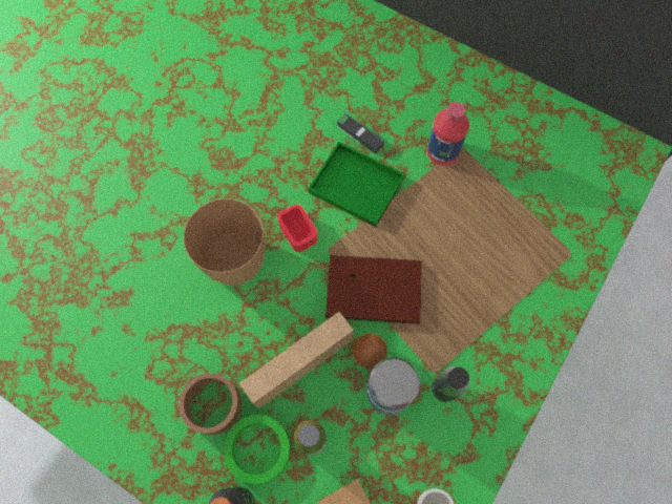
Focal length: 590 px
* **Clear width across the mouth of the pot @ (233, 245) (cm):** 12.6 cm
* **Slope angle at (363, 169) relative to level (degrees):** 0°
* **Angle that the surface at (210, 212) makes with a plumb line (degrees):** 4°
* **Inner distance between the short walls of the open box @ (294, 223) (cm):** 6.1 cm
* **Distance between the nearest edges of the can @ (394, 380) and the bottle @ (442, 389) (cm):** 3.3 cm
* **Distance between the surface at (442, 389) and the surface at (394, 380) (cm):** 7.8 cm
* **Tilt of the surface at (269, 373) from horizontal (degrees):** 0°
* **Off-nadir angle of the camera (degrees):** 21°
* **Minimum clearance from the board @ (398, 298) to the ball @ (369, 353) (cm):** 2.9 cm
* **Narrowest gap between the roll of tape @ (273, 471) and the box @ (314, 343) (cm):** 1.2 cm
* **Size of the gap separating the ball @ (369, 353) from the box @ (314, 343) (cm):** 0.8 cm
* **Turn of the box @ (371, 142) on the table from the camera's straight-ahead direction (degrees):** 48°
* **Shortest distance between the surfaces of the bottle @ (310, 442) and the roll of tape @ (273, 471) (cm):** 1.1 cm
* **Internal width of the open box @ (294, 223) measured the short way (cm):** 3.7 cm
